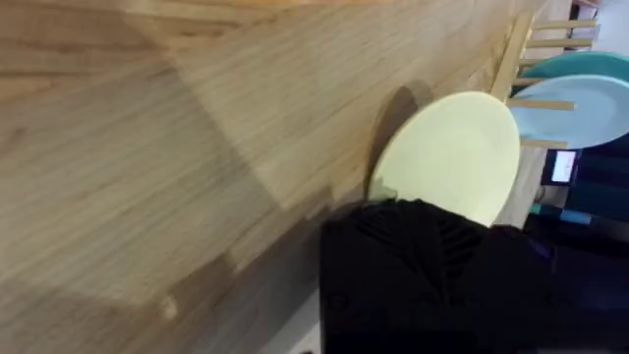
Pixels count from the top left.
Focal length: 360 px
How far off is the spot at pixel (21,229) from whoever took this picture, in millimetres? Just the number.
77
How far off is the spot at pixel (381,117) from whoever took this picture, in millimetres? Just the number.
185
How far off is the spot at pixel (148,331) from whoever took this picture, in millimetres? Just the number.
107
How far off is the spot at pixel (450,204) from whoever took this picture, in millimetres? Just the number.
209
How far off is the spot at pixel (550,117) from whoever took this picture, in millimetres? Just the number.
361
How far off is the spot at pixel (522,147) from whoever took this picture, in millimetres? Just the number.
592
